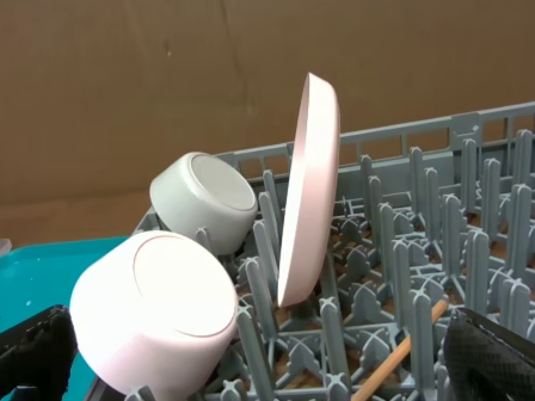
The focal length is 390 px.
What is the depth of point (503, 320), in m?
0.228
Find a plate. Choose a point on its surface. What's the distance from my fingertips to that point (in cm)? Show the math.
Where the fingertips would meet: at (257, 327), depth ≈ 9.5 cm
Plate: at (307, 187), depth ≈ 23.2 cm
Ahead = object depth - fingertip depth = 23.2 - 9.5 = 13.7 cm
Right of the fingertips ≈ 3.0 cm
Down from the fingertips ≈ -3.3 cm
Straight-line distance = sqrt(ahead^2 + right^2 + down^2) = sqrt(13.7^2 + 3.0^2 + (-3.3)^2) = 14.4 cm
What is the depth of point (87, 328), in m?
0.233
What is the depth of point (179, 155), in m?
0.675
